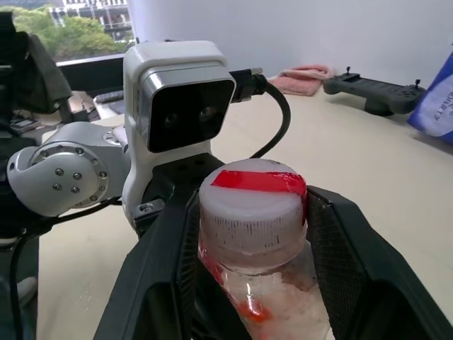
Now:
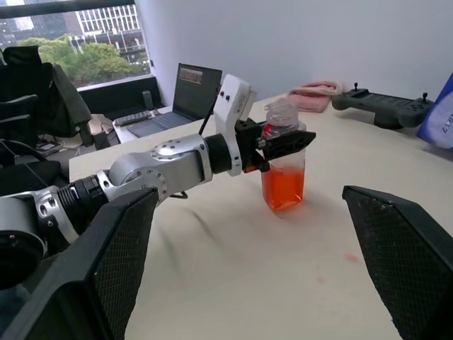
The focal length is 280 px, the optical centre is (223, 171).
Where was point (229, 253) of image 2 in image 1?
hidden
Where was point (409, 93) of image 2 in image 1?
[401, 80]
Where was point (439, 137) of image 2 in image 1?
[431, 124]
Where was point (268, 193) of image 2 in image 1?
hidden
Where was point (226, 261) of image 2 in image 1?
hidden
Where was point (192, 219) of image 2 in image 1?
hidden
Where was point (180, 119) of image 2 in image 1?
hidden
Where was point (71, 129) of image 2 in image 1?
[49, 106]
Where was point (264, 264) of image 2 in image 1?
hidden
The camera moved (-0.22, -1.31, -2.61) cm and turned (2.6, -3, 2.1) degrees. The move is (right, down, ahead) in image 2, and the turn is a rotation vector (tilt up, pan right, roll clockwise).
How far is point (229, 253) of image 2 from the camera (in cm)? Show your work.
Same point in image 1: hidden, so can't triangulate
Estimated depth: about 36.7 cm
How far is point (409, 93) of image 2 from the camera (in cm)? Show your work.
Same point in image 1: (401, 80)
Lens distortion: small
Corrected for the turn = (401, 80) rotated by (-2.6, 3, -2.1) degrees = (416, 84)
Shift in y = 84 - 93 = -9 px, too small to triangulate
Estimated depth: about 62.2 cm
